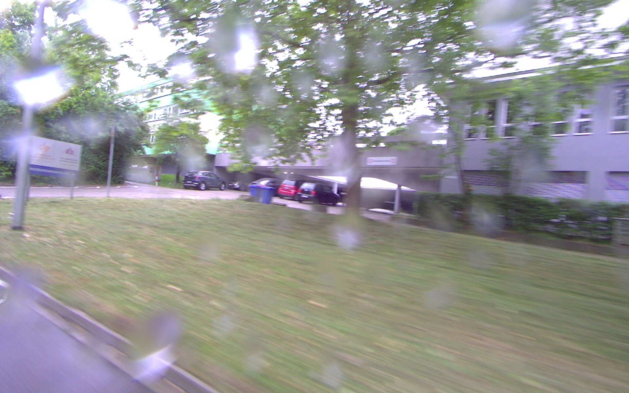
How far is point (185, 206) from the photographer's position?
13.2 m

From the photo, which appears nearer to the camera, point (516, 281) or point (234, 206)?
point (516, 281)

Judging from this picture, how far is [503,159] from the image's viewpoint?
16406 millimetres

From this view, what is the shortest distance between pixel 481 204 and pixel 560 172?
4.29 meters

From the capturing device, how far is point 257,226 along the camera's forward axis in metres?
9.48

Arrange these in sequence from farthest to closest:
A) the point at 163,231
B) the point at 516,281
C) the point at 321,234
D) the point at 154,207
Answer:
the point at 154,207 > the point at 321,234 > the point at 163,231 > the point at 516,281

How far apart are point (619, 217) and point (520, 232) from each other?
10.5 feet

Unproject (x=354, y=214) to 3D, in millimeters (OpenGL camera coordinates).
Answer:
(1369, -292, -11309)

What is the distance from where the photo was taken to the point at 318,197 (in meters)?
22.4

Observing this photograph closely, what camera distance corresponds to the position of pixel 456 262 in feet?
23.2

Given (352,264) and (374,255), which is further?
(374,255)

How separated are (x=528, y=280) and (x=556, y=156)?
12124mm

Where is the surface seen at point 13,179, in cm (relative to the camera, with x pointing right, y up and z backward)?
(-1623, 135, -1735)

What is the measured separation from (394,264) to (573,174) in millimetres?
13461

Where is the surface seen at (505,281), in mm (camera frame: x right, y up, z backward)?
(3498, -1358, -5962)

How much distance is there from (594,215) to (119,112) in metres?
25.1

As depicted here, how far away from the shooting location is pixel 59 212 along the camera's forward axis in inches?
363

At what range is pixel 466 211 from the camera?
14.9 m

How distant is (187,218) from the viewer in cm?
1019

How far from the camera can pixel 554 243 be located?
1284cm

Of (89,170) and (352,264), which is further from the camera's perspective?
(89,170)

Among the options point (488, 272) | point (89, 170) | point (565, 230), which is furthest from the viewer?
point (89, 170)

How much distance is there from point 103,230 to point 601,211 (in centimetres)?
1635
